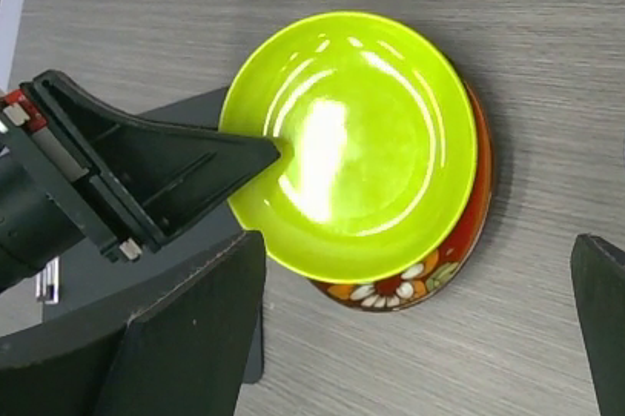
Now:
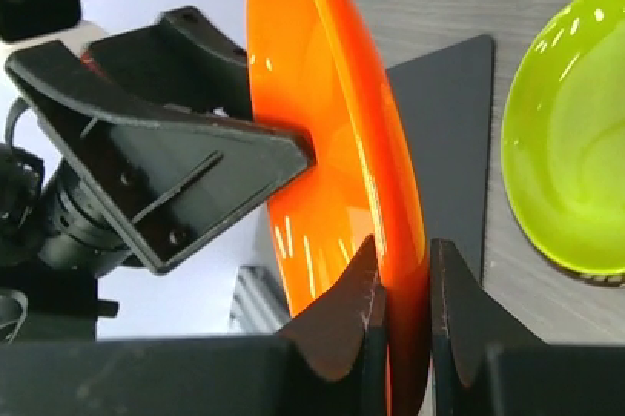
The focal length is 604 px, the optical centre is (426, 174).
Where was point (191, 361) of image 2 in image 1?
on the gripper
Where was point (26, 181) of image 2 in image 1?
moved
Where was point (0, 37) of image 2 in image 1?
moved
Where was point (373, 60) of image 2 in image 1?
moved
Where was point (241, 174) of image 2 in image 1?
moved
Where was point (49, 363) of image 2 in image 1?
on the gripper
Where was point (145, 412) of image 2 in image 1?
on the gripper
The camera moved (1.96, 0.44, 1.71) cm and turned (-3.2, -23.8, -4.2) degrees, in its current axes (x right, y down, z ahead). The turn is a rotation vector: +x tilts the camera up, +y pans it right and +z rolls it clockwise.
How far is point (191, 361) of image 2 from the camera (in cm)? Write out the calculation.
Match in image 1: it moves with the camera, so can't triangulate
Depth ≈ 3.4 cm
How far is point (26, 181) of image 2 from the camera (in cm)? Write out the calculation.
Match in image 1: it moved, so can't triangulate
Depth ≈ 28.8 cm
